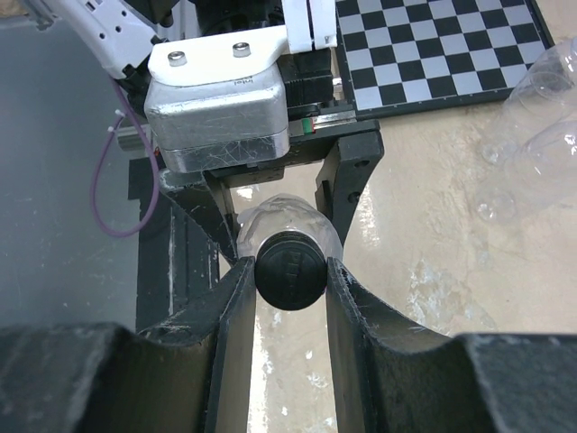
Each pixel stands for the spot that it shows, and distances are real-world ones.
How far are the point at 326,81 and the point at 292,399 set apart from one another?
402mm

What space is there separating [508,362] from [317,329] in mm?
47

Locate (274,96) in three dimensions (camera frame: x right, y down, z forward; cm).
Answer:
(-0.6, -3.6, 10.1)

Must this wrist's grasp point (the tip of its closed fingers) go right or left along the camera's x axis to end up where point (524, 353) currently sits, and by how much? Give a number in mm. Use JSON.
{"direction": "right", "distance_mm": 23}

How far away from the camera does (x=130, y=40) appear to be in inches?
15.02

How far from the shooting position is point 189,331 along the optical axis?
0.240 feet

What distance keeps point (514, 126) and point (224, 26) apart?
1.222ft

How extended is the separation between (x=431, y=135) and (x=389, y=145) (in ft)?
0.202

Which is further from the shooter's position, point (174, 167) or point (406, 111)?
point (406, 111)

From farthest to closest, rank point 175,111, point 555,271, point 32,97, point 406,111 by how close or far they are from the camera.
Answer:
point 32,97 → point 406,111 → point 555,271 → point 175,111

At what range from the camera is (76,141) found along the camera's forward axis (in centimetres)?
55.1

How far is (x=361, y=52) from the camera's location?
0.538 metres

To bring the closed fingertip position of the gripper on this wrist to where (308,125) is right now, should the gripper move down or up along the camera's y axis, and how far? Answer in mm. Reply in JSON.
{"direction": "up", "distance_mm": 61}

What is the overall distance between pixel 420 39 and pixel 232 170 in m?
0.469

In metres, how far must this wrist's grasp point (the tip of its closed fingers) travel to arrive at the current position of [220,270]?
0.344

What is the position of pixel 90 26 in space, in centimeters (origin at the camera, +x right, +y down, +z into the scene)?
(-21.1, -20.1, 36.0)

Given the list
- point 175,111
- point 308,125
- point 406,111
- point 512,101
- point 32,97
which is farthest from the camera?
point 32,97

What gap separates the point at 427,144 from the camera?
0.504 m

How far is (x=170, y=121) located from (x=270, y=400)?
0.078 m

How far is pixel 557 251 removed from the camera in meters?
0.446

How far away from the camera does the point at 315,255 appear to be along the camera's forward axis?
0.456ft

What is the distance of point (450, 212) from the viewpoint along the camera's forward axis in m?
0.472

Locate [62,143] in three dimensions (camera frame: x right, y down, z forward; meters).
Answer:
(-0.366, -0.123, 0.551)

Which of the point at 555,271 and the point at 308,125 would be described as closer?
the point at 308,125

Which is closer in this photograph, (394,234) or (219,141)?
(219,141)

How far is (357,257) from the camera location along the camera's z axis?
0.465m

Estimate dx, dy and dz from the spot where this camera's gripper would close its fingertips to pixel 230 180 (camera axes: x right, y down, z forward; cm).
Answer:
(-4.0, -4.4, 7.5)
